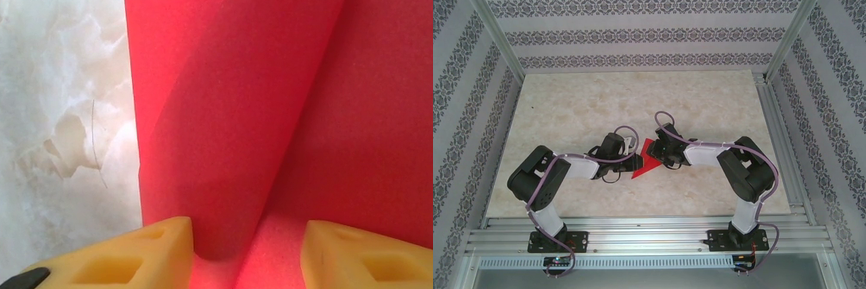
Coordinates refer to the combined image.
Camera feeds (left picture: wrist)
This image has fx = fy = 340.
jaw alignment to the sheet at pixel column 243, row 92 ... Left 0.2 cm; up 3.8 cm.
